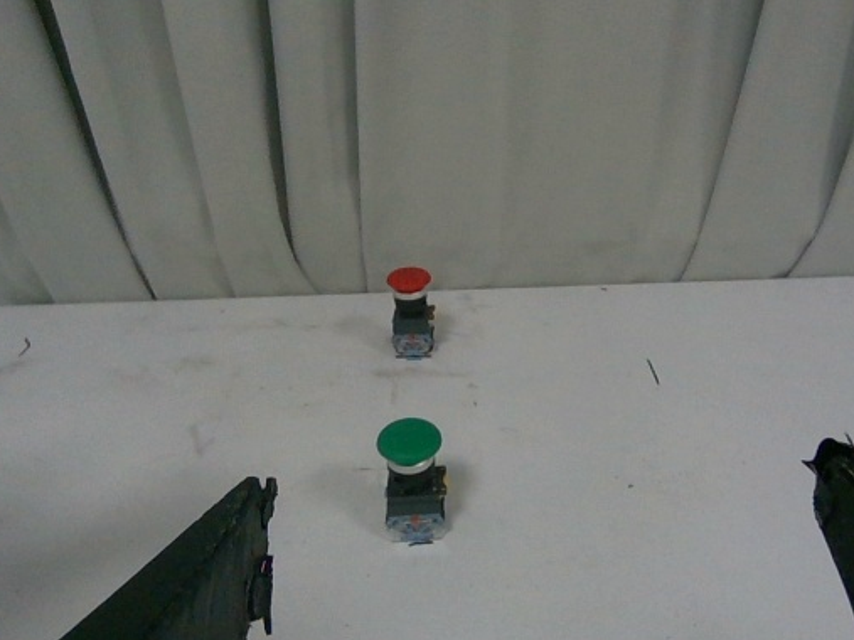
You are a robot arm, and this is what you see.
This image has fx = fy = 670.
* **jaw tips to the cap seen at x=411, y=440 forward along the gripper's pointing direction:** 9.5 in
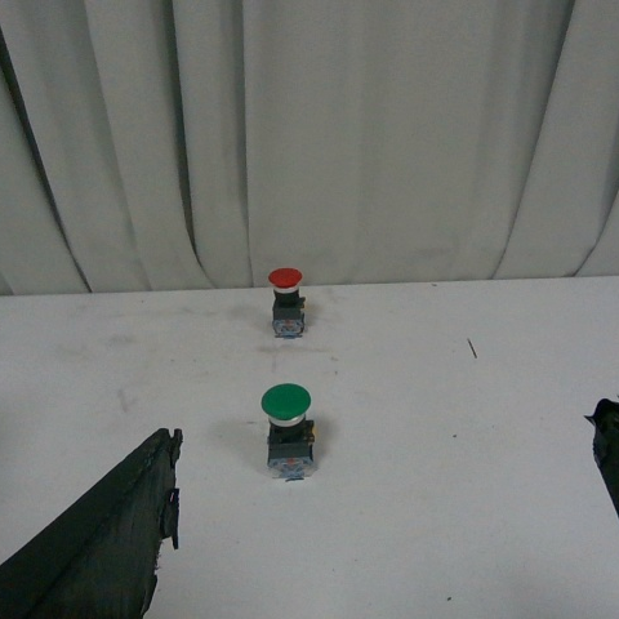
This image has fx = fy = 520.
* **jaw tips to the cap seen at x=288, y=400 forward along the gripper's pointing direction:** 9.5 in
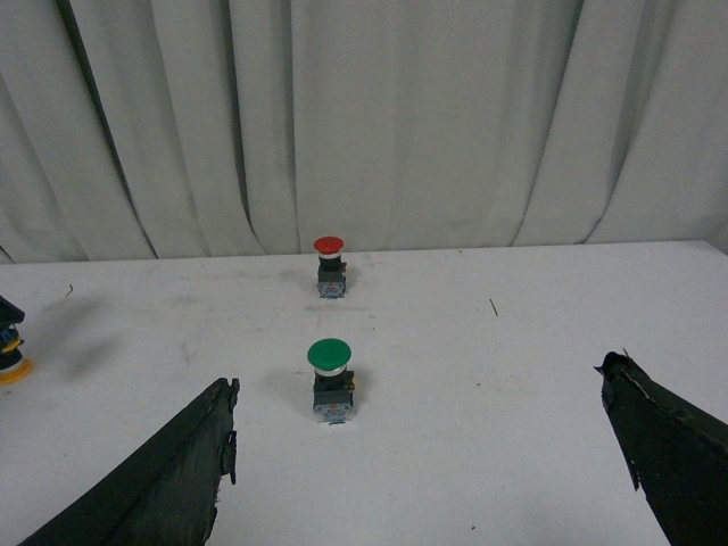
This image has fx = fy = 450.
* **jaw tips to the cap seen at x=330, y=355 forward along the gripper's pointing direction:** 9.4 in
